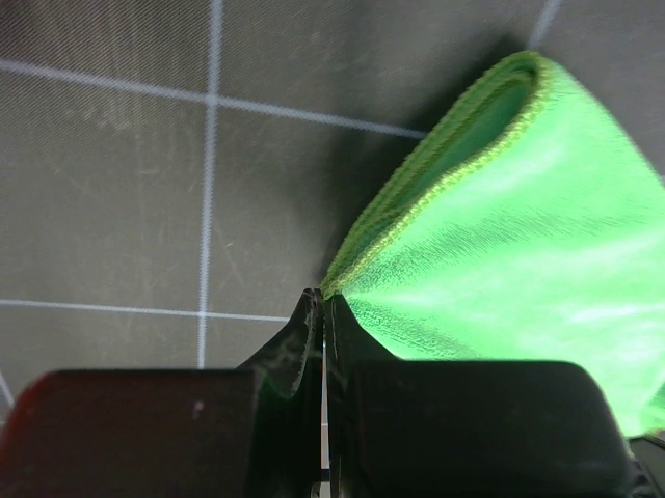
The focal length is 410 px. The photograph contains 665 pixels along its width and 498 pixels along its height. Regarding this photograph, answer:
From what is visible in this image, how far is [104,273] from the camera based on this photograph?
0.180m

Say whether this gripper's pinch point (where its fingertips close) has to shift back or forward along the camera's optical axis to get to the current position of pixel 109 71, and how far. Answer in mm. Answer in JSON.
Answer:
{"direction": "back", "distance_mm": 21}

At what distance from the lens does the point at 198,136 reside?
0.145 metres

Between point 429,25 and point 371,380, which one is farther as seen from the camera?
point 429,25

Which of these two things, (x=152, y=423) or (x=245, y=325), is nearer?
(x=152, y=423)

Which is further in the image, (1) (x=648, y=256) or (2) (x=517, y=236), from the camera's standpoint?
(1) (x=648, y=256)

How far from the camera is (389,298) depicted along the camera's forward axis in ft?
0.583

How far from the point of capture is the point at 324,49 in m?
0.131

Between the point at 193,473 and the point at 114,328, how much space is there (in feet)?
0.658

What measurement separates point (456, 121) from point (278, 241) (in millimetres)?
87

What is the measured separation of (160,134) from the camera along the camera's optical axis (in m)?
0.143

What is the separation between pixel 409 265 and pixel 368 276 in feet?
0.060

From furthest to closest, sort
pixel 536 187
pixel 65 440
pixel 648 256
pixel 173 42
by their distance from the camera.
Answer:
pixel 648 256, pixel 536 187, pixel 173 42, pixel 65 440

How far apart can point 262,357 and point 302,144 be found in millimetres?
90

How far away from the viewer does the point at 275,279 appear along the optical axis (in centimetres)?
19.3

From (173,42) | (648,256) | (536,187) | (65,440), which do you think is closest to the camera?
(65,440)

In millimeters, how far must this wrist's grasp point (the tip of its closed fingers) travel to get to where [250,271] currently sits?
53

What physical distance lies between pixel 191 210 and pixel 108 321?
0.081 meters

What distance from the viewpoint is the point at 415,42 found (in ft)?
0.436

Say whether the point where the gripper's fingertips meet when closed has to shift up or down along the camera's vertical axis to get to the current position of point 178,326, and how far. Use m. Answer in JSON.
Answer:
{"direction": "down", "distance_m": 0.020}

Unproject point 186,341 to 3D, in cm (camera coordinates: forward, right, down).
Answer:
(21.5, -7.8, 4.8)

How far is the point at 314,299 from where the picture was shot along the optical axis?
13.8 centimetres

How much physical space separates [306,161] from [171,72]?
2.13 inches

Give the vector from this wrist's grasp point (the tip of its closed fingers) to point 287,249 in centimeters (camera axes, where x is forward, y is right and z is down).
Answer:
(3.3, -1.7, -1.9)

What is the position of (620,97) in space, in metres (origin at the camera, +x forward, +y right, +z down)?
(0.153, 0.109, -0.059)

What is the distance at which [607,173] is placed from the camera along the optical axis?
165 mm

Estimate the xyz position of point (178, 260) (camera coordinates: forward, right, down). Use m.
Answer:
(0.180, -0.069, 0.004)
